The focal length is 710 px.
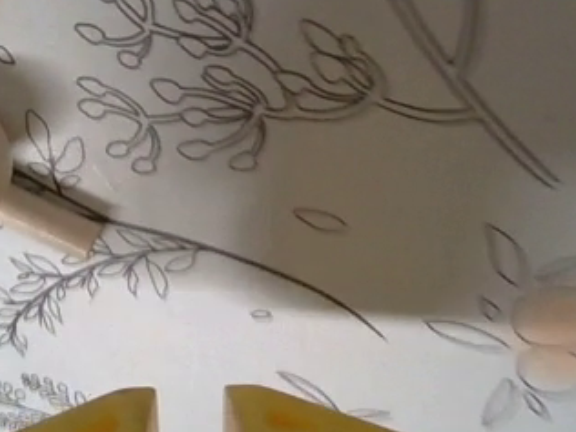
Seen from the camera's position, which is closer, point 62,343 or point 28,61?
point 28,61

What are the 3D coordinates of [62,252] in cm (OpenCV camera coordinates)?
(-3.5, 0.6, 10.7)

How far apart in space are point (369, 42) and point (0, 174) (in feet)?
0.160

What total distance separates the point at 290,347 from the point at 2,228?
4.8 centimetres

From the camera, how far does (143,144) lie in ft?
0.310

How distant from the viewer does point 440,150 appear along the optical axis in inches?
3.58

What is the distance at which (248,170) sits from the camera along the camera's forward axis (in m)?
0.095

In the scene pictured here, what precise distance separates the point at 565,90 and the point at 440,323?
0.038 meters

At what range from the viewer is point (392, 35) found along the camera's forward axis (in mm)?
83

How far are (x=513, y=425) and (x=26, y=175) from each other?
0.082 m

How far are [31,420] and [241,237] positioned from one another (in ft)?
0.199

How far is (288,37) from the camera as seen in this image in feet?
0.276

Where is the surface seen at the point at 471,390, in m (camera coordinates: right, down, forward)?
(0.027, 0.026, 0.113)

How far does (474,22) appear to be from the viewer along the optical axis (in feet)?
0.267

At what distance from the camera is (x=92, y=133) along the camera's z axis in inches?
3.72

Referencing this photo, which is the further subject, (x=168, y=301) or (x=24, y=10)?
(x=168, y=301)

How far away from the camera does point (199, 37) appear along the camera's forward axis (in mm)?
85

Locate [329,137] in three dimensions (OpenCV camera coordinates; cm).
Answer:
(0.5, -1.0, 9.1)

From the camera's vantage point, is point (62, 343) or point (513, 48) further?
point (62, 343)

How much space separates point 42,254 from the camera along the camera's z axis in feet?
0.353

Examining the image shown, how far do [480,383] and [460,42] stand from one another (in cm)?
5.3
